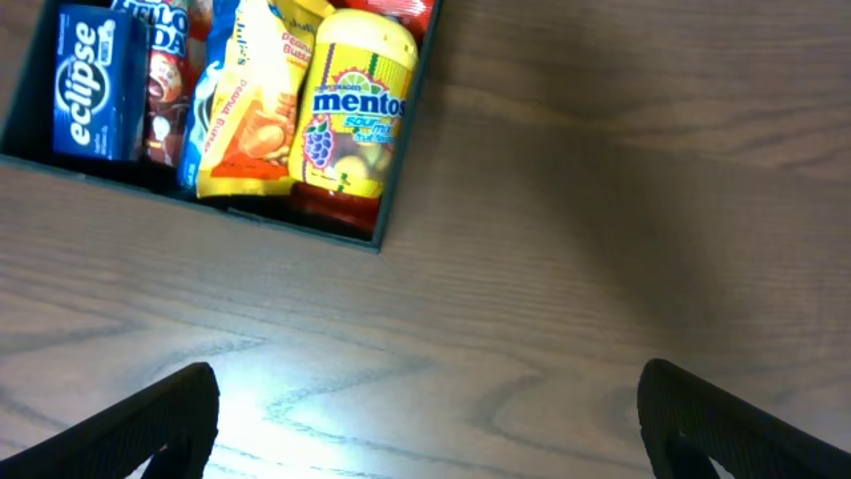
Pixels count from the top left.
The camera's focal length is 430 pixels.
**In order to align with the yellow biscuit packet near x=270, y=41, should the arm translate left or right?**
left

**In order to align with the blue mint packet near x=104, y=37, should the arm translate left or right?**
left

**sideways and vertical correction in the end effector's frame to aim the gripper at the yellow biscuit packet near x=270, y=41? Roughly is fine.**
77mm left / 71mm up

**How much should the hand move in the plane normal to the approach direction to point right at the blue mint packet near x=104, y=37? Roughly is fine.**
168mm left / 73mm up

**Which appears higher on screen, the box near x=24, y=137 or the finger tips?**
the box near x=24, y=137

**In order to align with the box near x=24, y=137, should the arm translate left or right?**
left

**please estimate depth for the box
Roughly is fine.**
approx. 220mm

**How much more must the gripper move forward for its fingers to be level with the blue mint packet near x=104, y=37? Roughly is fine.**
approx. 175mm

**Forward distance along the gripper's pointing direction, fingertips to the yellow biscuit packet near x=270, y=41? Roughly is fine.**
approx. 165mm

